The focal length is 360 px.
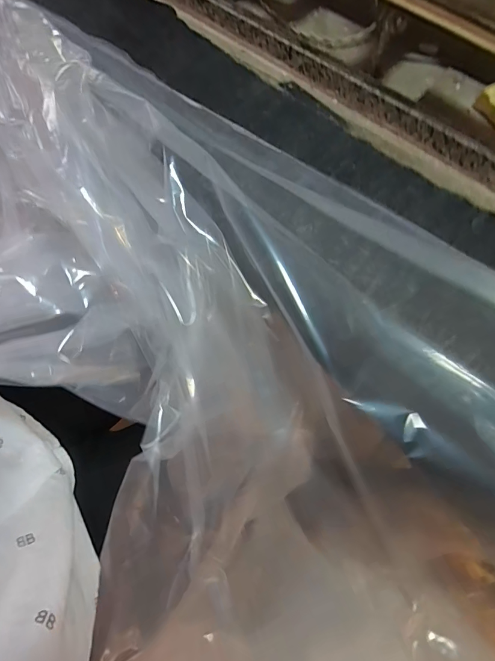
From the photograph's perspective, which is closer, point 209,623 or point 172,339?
point 172,339

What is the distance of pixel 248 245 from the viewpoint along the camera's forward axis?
0.34 meters

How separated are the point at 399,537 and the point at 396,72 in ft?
2.34

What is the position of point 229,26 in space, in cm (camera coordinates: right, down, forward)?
(-2.3, -35.7, 44.2)

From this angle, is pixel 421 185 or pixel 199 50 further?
pixel 199 50

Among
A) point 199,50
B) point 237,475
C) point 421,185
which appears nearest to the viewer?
point 237,475

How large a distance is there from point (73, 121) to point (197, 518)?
368mm

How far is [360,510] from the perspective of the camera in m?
0.72

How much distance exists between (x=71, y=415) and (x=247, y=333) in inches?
10.17

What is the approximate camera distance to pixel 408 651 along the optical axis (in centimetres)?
53.2

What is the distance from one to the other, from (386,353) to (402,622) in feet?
1.67

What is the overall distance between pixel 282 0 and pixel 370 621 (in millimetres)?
909

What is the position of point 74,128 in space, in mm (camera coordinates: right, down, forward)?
(-156, -180, 325)

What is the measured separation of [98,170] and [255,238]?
0.515 feet

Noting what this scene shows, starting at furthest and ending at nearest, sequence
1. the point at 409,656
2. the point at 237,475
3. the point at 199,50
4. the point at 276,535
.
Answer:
1. the point at 276,535
2. the point at 409,656
3. the point at 199,50
4. the point at 237,475

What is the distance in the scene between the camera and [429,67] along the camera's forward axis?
0.45 metres

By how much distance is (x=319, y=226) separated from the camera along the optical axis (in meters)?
0.36

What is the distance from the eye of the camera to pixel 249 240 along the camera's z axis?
340 mm

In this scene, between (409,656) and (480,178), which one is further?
(409,656)

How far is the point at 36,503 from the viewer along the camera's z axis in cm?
28.1

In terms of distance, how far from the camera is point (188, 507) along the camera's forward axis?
0.31m

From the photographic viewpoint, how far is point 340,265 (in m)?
0.34

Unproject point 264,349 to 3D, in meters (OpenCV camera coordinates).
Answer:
(0.014, 0.019, 0.340)
